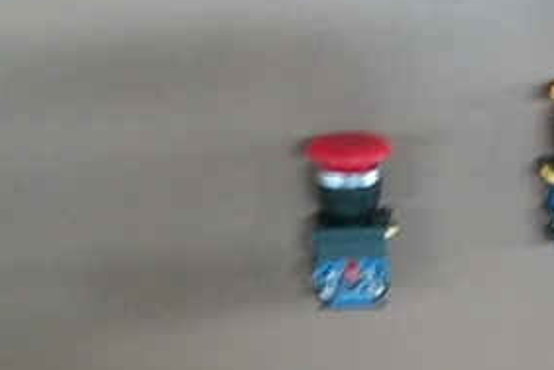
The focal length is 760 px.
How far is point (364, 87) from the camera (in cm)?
34.9
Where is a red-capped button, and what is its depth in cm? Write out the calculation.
Location: (348, 152)
Edges: (307, 152), (389, 152)
Size in the image = 389 - 307 = 82 px
Physical size ~ 3.7 cm
Distance = focal length * physical size / size in the image = 760 * 3.7 / 82 = 34.3 cm
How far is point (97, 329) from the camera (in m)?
0.386
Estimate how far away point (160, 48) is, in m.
0.342
